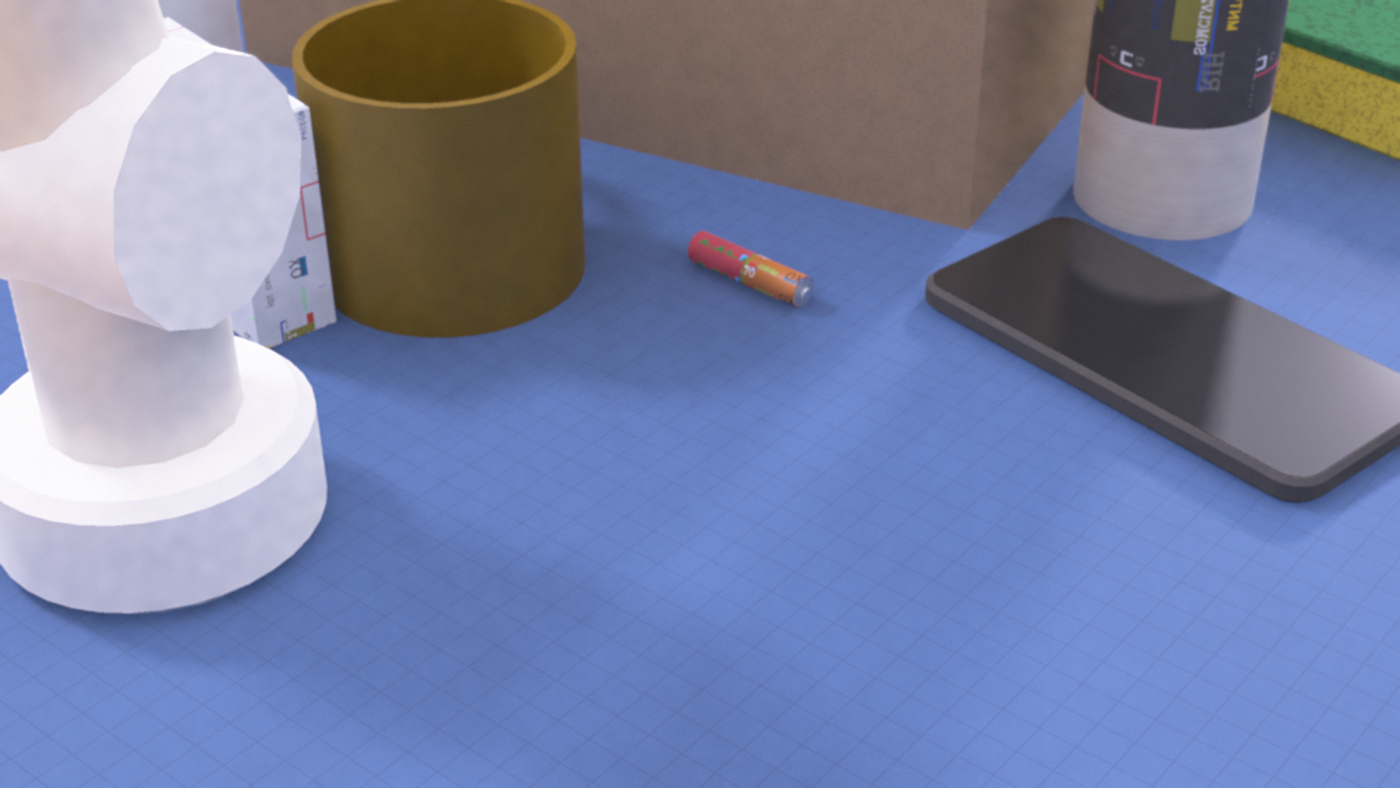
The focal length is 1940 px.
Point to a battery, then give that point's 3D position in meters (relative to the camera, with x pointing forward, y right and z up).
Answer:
(751, 269), at (0.604, 0.016, 0.039)

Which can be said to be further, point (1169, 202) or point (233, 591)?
point (1169, 202)

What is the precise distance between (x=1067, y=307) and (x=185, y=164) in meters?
0.274

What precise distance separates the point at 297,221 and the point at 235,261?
11.6 centimetres

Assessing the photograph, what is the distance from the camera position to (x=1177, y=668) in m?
0.463

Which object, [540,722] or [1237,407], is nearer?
[540,722]

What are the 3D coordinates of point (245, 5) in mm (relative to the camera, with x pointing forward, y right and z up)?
(744, -174, 149)

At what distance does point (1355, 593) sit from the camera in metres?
0.486

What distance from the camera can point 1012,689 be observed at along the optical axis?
45.7cm

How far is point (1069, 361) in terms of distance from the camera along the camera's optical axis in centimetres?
56.1

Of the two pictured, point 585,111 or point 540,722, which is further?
point 585,111

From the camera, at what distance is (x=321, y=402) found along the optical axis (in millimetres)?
558

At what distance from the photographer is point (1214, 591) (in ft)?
1.596

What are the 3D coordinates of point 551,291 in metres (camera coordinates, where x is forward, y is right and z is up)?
(0.597, -0.046, 0.032)

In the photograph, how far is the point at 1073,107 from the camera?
71.8cm

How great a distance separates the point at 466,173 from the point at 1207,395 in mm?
220

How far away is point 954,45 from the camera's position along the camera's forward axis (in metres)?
0.609

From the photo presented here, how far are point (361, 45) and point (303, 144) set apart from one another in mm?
64
